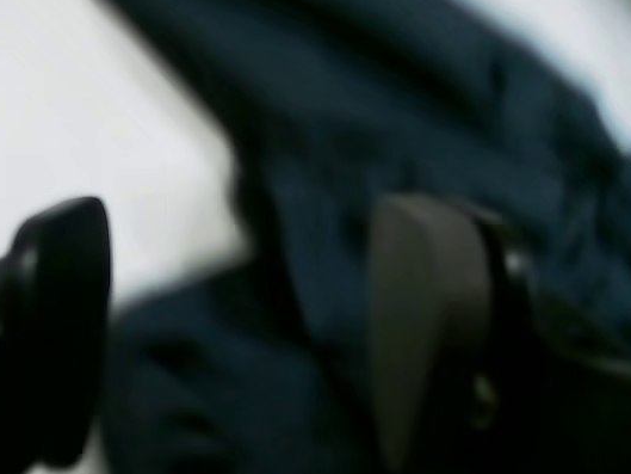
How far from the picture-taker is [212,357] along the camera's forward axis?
0.195m

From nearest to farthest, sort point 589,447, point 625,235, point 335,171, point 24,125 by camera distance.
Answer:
point 589,447 < point 24,125 < point 335,171 < point 625,235

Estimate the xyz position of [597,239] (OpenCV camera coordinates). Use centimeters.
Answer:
(13.8, 0.2, 33.8)

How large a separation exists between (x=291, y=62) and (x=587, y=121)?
206 millimetres

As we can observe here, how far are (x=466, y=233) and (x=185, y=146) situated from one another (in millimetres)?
148

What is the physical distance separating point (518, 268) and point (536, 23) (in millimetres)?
376

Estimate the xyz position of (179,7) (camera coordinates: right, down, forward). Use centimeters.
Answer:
(-5.1, -8.5, 24.3)

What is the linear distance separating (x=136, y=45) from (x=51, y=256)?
0.155 m

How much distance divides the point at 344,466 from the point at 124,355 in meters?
0.080

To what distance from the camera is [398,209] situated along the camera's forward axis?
0.335 feet

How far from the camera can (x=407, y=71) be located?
1.039ft

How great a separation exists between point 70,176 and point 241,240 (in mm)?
60

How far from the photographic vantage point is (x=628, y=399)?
0.069 metres

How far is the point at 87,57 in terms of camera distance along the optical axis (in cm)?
20.9

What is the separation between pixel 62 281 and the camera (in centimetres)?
9.0

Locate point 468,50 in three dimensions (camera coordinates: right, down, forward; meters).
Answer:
(0.076, -0.094, 0.347)

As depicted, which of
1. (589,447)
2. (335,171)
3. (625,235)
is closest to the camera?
(589,447)

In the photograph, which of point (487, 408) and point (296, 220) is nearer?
point (487, 408)

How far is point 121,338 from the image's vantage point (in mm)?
181

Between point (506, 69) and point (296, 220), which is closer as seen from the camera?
point (296, 220)

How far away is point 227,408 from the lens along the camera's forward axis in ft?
0.628

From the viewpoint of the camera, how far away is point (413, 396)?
0.093 meters
